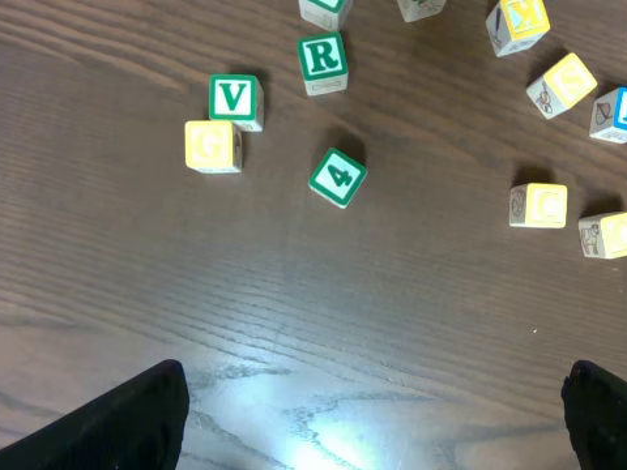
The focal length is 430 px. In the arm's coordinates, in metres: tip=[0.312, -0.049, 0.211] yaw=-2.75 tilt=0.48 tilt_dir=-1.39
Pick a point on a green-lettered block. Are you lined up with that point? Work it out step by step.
Green-lettered block: pixel (338, 175)
Where the gripper would land: (338, 285)
Error right in the image ≈ -0.001 m
Error up in the image ≈ 0.076 m
Image right, in the arm's axes = (cos(yaw), sin(yaw)) = (cos(-2.75), sin(-2.75)) = (-0.924, -0.382)
Image up, in the arm's axes = (-sin(yaw), cos(yaw)) = (0.382, -0.924)
Move = error right × image right + error up × image up = -0.001 × (-0.924, -0.382) + 0.076 × (0.382, -0.924) = (0.030, -0.070) m
Target = tip + move = (0.312, -0.049) + (0.030, -0.070) = (0.342, -0.119) m
Distance to move = √(0.030² + (-0.070)²) = 0.076 m
Lined up (within 0.02 m)? 0.076 ≥ 0.02, so no
